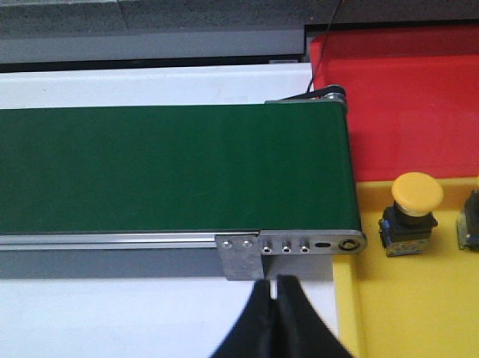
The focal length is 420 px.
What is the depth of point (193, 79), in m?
0.56
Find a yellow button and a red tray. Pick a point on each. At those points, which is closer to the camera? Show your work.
Yellow button: pixel (417, 192), depth ≈ 32.1 cm
Red tray: pixel (450, 100), depth ≈ 50.5 cm
Comparison: 32.1 < 50.5
Closer: yellow button
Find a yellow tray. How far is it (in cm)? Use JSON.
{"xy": [448, 322], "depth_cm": 33.5}
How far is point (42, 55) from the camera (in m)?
0.56
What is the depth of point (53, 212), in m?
0.34
